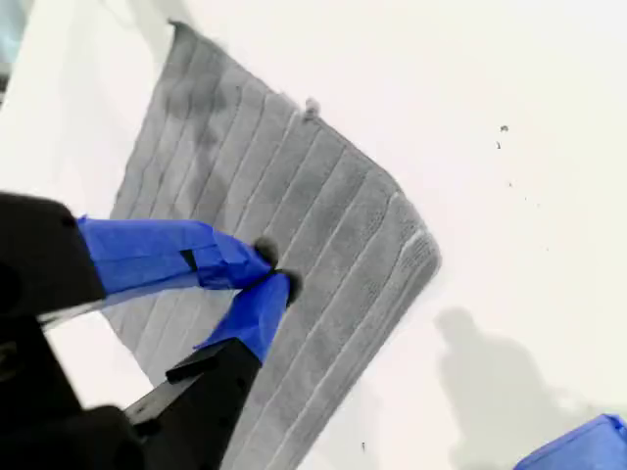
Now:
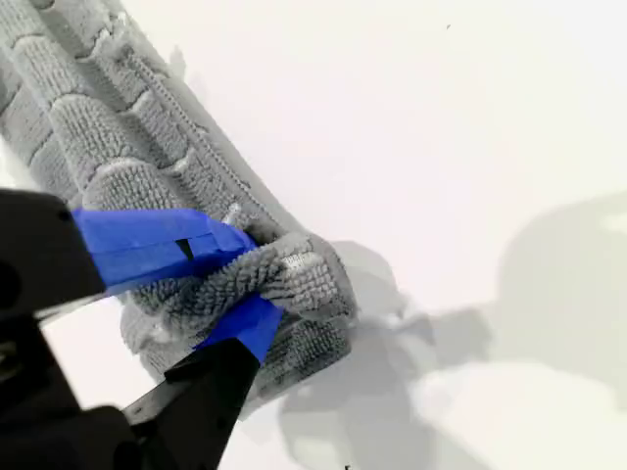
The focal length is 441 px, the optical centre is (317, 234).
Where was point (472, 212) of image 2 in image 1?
[436, 313]
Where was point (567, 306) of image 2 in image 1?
[491, 369]
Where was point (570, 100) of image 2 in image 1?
[476, 253]
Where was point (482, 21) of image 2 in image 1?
[430, 213]
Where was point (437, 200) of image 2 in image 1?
[417, 305]
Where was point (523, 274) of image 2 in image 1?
[466, 350]
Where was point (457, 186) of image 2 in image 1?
[426, 297]
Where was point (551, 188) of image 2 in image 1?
[473, 299]
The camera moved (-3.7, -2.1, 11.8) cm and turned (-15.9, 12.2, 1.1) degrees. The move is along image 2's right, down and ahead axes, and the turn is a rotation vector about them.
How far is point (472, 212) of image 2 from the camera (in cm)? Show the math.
In image 1: (436, 313)
Lens distortion: small
With the camera's turn undone = (436, 313) rotated by (15.9, -12.2, -1.1) degrees = (338, 187)
Parallax in x = 338 - 472 = -134 px
Pixels from centre = 338 - 317 = 21 px
Depth = (focal length * move right - pixels from centre * move ahead) / parallax = (441 * (-3.7) - 21 * 11.8) / (-134) = (-1631.7 - 247.8) / (-134) = -1879.5 / (-134) = 14.0 cm
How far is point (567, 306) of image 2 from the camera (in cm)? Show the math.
In image 1: (491, 369)
Lens distortion: small
With the camera's turn undone = (491, 369) rotated by (15.9, -12.2, -1.1) degrees = (385, 236)
Parallax in x = 385 - 567 = -182 px
Pixels from centre = 385 - 317 = 68 px
Depth = (focal length * move right - pixels from centre * move ahead) / parallax = (441 * (-3.7) - 68 * 11.8) / (-182) = (-1631.7 - 802.4) / (-182) = -2434.1 / (-182) = 13.4 cm
